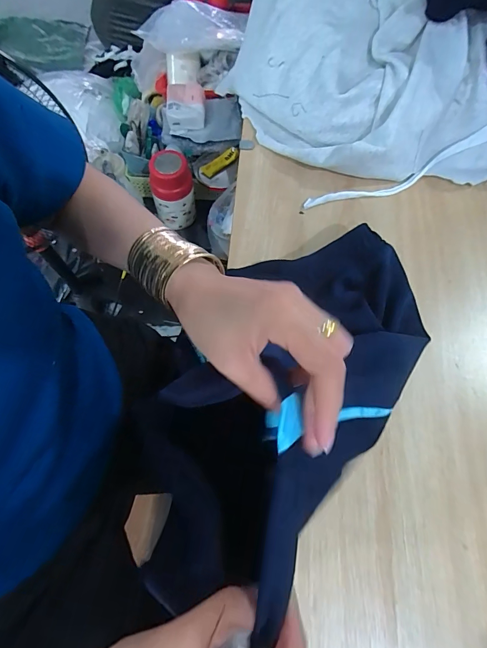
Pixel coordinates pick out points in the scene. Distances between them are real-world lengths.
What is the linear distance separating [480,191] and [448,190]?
48 millimetres

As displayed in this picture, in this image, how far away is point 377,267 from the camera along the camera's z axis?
43.0cm

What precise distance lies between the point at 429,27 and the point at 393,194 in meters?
0.254

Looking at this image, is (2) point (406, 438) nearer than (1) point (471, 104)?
Yes

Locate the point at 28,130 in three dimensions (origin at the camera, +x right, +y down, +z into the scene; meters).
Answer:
(-0.149, -0.137, 0.225)

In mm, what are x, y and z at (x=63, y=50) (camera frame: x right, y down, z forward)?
(-1124, -1723, 1973)

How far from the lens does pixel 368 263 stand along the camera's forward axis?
0.430 m

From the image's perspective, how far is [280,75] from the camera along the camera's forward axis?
53.1 centimetres

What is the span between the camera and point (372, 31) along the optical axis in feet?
1.647

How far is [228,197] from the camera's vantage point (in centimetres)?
75.4

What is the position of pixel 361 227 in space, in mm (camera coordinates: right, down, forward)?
(147, -124, 430)

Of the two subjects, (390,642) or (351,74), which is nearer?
(390,642)

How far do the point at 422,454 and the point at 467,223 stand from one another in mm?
335

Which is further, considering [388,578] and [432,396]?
[432,396]

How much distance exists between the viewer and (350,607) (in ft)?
1.136

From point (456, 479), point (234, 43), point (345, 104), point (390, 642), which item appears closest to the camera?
point (390, 642)

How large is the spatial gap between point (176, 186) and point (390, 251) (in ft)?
1.657

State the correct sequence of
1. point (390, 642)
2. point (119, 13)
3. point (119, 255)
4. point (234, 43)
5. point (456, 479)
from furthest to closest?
point (119, 13) → point (234, 43) → point (456, 479) → point (390, 642) → point (119, 255)

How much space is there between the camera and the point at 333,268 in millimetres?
423

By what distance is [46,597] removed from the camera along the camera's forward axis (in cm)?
37.0

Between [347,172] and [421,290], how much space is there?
20.6cm

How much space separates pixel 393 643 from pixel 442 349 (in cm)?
28.2

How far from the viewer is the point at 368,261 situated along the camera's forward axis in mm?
430
